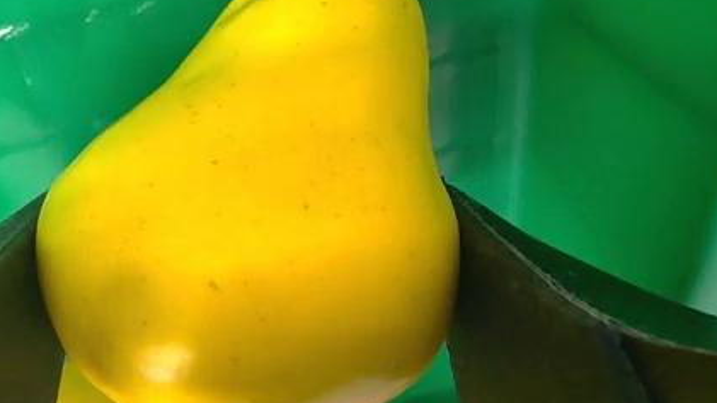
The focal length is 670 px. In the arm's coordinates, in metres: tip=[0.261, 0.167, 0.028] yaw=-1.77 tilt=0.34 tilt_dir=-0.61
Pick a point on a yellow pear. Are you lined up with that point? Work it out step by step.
Yellow pear: pixel (247, 245)
Spot straight below the gripper: (257, 204)
Gap right in the image: about -0.007 m
Gap up in the image: about 0.026 m (measured in the arm's xy plane; from this camera angle, the point appears below the landing spot)
Image right, in the arm's axes = (cos(yaw), sin(yaw)) = (cos(-1.77), sin(-1.77)) = (-0.198, -0.980)
Image up, in the arm's axes = (-sin(yaw), cos(yaw)) = (0.980, -0.198)
Move = gap right * image right + gap up * image up = -0.007 * (-0.198, -0.980) + 0.026 * (0.980, -0.198) = (0.027, 0.002) m
Target = tip + move = (0.261, 0.167) + (0.027, 0.002) = (0.288, 0.169) m
Length of the move = sqrt(0.027^2 + 0.002^2) = 0.027 m
Lined up (within 0.02 m)? 0.027 >= 0.02, so no
